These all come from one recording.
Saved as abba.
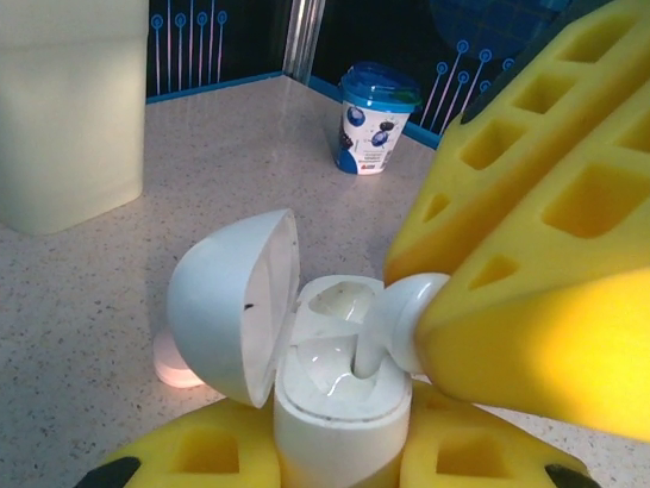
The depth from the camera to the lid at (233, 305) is six centimetres.
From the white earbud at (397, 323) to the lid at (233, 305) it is two centimetres.
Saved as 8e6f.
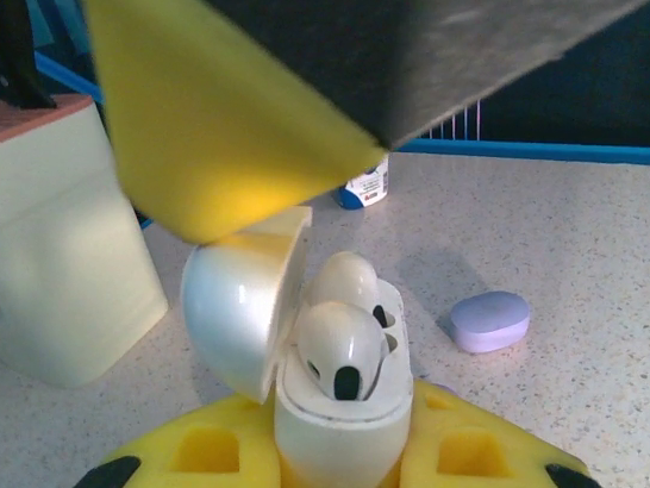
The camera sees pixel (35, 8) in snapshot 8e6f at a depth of fifty centimetres.
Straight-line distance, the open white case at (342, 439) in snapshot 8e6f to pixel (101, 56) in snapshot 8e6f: five centimetres.
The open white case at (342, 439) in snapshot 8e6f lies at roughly six centimetres from the camera.
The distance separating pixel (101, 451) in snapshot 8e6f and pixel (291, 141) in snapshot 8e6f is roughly thirty-five centimetres.
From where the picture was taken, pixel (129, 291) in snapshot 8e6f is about forty centimetres away.
